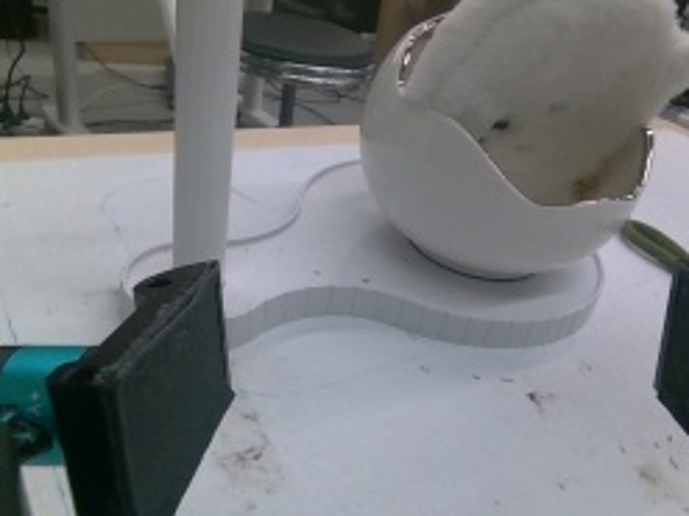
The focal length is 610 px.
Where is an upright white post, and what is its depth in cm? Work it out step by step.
Location: (207, 112)
Opposite edges: (175, 111), (236, 113)
Apparent size = √((236 − 175)² + (113 − 111)²) = 61 px
Actual size ≈ 2.0 cm
Distance from the camera = focal length × actual size / apparent size = 610 × 2.0 / 61 = 20.0 cm
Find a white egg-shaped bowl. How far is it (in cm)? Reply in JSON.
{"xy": [447, 191], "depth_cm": 25.2}
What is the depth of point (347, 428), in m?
0.218
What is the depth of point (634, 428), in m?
0.251
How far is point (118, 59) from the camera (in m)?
2.187
